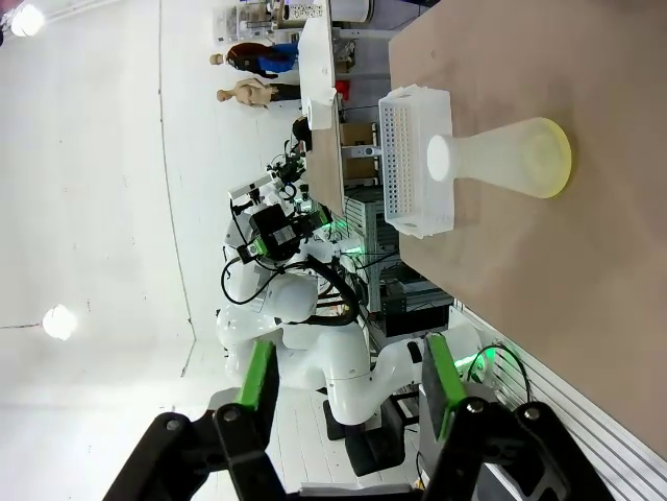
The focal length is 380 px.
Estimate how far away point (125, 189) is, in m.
4.176
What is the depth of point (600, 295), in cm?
36.2
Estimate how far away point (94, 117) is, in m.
3.813
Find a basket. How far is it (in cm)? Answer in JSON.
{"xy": [406, 208], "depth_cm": 88.3}
